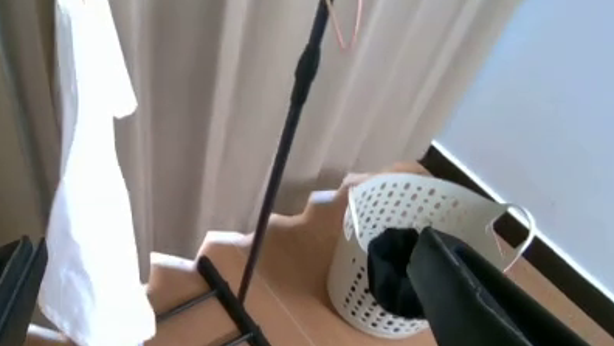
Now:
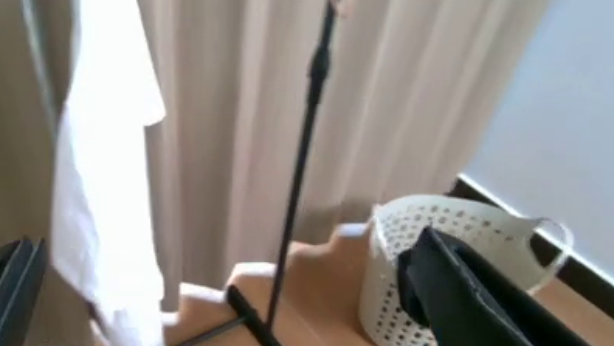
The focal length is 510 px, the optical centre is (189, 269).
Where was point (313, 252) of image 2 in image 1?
[287, 222]
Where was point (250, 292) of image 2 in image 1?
[222, 263]
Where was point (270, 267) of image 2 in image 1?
[242, 238]
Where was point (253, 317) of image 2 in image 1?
[224, 289]
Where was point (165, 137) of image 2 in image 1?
[137, 123]
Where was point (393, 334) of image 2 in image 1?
[359, 311]
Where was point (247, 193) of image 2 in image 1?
[221, 167]
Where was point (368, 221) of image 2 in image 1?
[339, 188]
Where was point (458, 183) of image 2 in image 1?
[429, 150]
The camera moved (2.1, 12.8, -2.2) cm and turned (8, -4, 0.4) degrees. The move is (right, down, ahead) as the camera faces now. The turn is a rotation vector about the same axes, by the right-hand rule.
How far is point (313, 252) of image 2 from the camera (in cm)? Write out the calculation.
In image 1: (287, 222)
Lens distortion: small
Without the rotation = (287, 222) rotated by (-8, 4, -0.4) degrees = (324, 292)
Shift in y = 292 − 252 = 40 px
Pixels from centre = 292 − 269 = 23 px
Depth = (focal length × move down − pixels from centre × move ahead) ÷ shift = (510 × 12.8 − 23 × (-2.2)) ÷ 40 = (6528 − (-50.6)) ÷ 40 = 6578.6 ÷ 40 = 164.5 cm
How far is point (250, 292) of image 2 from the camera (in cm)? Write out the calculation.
In image 1: (222, 263)
Lens distortion: small
Without the rotation = (222, 263) rotated by (-8, 4, -0.4) degrees = (259, 334)
Shift in y = 334 − 292 = 42 px
Pixels from centre = 334 − 269 = 65 px
Depth = (focal length × move down − pixels from centre × move ahead) ÷ shift = (510 × 12.8 − 65 × (-2.2)) ÷ 42 = (6528 − (-143)) ÷ 42 = 6671 ÷ 42 = 158.8 cm
